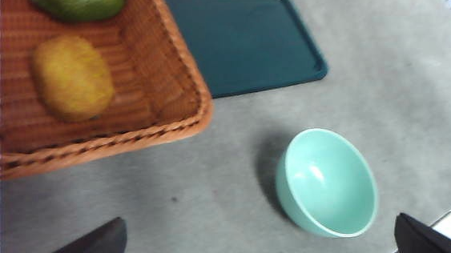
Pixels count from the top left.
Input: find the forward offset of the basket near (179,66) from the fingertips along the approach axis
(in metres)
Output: 0.239 metres
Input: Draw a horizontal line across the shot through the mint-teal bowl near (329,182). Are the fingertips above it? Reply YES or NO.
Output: NO
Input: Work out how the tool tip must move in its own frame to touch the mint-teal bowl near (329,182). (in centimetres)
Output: 8.0 centimetres right, 13.3 centimetres down and 28.6 centimetres forward
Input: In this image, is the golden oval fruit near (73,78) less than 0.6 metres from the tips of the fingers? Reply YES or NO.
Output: YES
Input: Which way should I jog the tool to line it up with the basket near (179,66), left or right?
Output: Left
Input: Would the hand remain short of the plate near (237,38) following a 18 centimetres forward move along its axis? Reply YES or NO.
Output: YES
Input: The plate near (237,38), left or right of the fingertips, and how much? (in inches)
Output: 1.3 inches left
